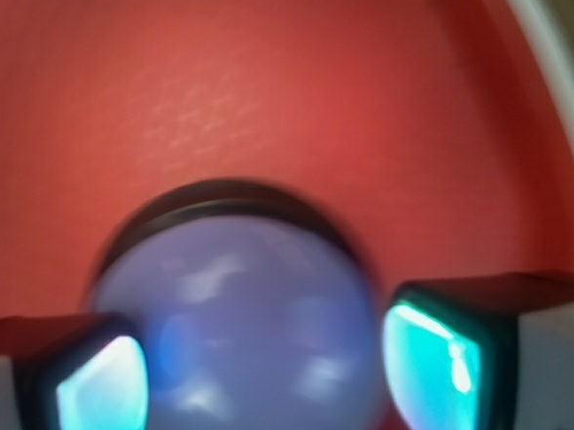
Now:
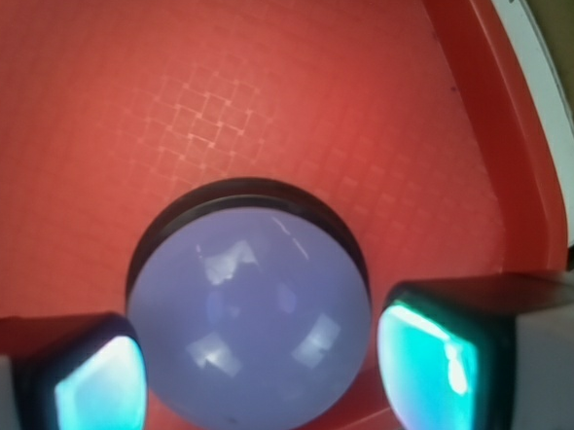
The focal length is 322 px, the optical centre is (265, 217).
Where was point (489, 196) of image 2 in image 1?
[502, 187]
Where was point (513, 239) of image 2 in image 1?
[529, 234]
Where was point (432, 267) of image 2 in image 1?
[442, 268]
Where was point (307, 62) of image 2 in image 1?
[295, 47]
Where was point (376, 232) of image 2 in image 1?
[379, 233]
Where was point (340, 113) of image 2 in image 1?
[335, 102]
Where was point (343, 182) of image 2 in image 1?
[341, 179]
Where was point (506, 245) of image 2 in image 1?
[521, 241]
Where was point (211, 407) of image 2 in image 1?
out of view
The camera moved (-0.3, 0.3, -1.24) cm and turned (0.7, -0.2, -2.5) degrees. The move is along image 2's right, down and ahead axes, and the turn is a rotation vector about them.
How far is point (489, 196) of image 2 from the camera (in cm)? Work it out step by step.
Match in image 1: (502, 187)
Lens distortion: too large to triangulate
Estimated depth ≈ 12.5 cm
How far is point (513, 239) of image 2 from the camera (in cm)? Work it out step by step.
Match in image 1: (529, 234)
Lens distortion: too large to triangulate
Estimated depth ≈ 12.4 cm
